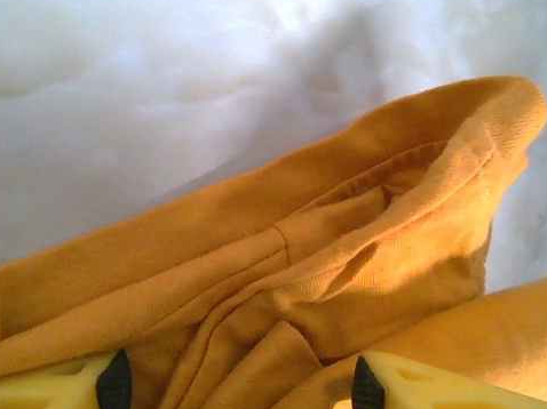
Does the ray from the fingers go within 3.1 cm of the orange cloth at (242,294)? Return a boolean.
True

